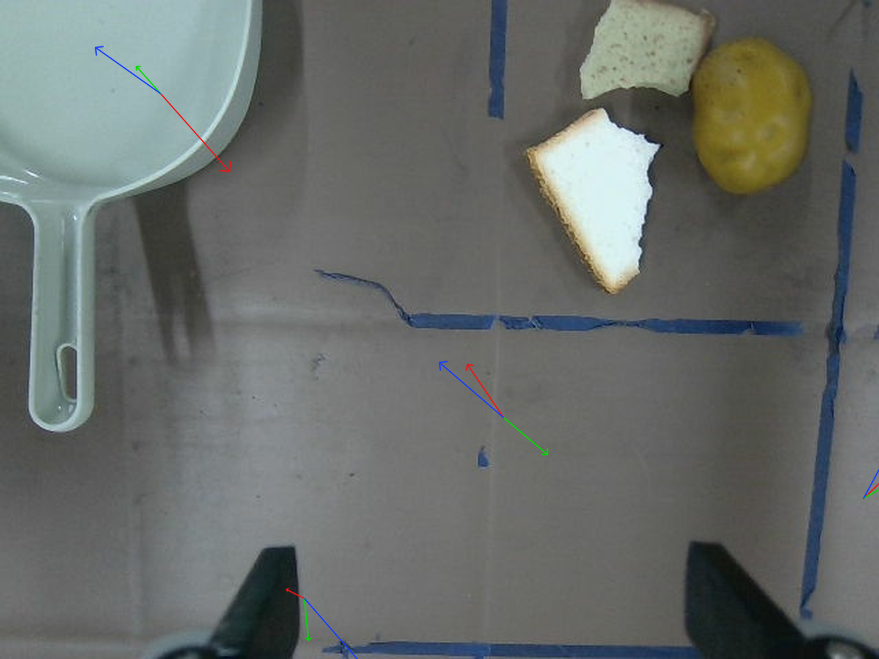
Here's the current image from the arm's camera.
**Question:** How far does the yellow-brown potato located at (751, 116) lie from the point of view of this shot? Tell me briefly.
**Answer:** Looks like 0.377 m.

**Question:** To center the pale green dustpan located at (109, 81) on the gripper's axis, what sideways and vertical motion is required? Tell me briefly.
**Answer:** Translate 0.228 m to the left and 0.189 m up.

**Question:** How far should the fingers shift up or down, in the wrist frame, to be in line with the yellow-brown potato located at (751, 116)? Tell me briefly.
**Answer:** Jog 0.159 m up.

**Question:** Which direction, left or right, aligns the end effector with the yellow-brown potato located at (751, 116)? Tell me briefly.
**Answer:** It's right for the yellow-brown potato located at (751, 116).

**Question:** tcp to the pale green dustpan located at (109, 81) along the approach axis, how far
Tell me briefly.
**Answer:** The pale green dustpan located at (109, 81): 0.273 m.

